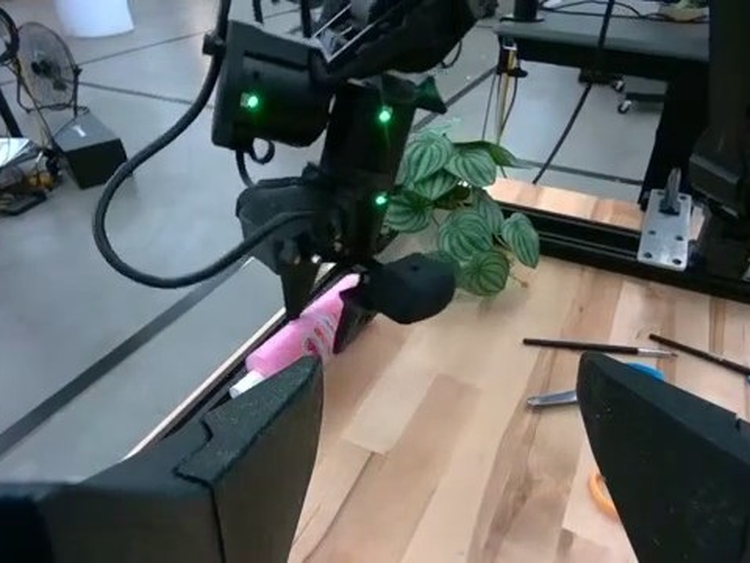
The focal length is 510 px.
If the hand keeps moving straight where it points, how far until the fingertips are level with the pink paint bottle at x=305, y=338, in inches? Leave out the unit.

11.3

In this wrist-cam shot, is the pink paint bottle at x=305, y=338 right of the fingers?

No.

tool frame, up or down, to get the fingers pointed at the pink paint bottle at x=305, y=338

down

